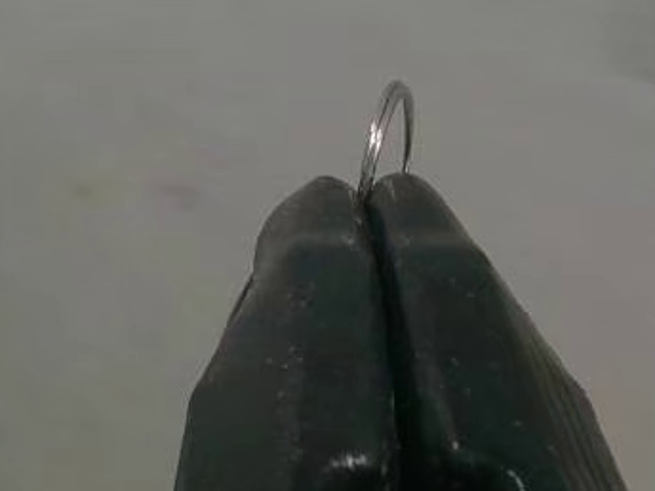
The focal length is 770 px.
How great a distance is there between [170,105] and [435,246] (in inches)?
11.16

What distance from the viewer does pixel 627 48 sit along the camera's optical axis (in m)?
0.233

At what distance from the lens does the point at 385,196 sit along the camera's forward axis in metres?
0.089

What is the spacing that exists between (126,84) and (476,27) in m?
0.173

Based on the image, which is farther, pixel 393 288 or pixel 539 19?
pixel 539 19

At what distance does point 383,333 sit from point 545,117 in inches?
7.94

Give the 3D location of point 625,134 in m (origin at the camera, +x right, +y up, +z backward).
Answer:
(0.093, 0.035, -0.243)

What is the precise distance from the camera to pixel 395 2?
0.870 feet

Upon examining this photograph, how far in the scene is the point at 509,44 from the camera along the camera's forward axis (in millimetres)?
251

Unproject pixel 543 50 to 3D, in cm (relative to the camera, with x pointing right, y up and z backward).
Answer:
(6.9, 6.3, -24.6)

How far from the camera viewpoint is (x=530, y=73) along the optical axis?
251mm

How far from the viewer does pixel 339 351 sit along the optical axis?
2.57 inches

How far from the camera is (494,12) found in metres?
0.249

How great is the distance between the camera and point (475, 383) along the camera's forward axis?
0.064m

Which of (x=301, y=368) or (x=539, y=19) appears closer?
(x=301, y=368)

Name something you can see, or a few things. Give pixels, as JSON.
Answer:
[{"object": "key ring", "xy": [387, 130]}]
